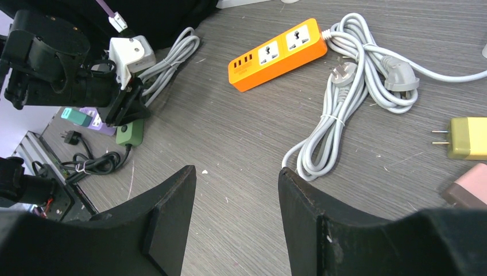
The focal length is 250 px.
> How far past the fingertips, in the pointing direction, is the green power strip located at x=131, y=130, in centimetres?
25.2 cm
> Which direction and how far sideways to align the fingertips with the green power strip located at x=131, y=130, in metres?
0.215 m left
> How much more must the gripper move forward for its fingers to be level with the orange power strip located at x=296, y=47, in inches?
9.8 in
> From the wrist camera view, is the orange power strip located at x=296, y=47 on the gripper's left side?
no
